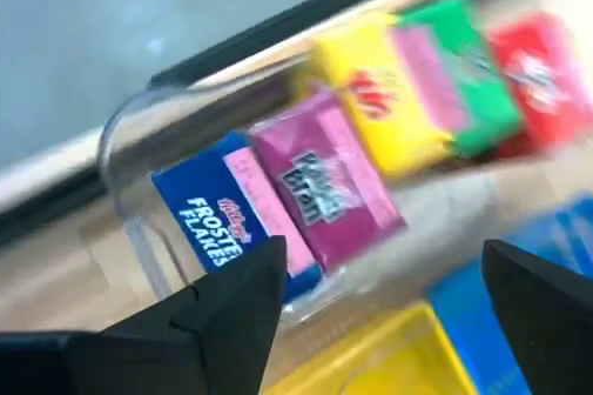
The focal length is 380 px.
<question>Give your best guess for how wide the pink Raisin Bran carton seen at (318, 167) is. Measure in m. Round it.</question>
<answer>To fit around the pink Raisin Bran carton seen at (318, 167), the fingers should spread 0.04 m.</answer>
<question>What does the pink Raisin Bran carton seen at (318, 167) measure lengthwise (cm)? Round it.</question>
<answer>From one end to the other, the pink Raisin Bran carton seen at (318, 167) is roughly 6 cm.</answer>
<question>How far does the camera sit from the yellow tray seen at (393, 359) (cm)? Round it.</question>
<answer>The yellow tray seen at (393, 359) appears at a camera distance of 28 cm.</answer>
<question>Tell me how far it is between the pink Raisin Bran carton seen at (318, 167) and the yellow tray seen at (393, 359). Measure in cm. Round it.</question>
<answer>A string stretched from the pink Raisin Bran carton seen at (318, 167) to the yellow tray seen at (393, 359) would measure 19 cm.</answer>
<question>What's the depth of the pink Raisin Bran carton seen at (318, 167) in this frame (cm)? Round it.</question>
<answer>From the lens, the pink Raisin Bran carton seen at (318, 167) is about 16 cm away.</answer>
